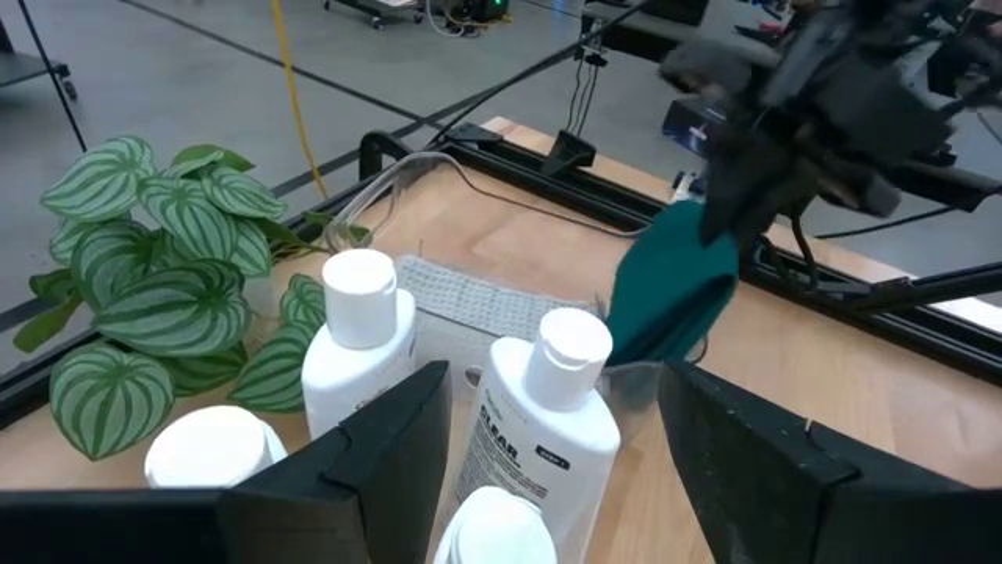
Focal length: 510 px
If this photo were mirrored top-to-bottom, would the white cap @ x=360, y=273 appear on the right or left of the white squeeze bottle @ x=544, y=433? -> left
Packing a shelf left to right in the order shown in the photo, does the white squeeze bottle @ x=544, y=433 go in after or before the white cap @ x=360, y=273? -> after
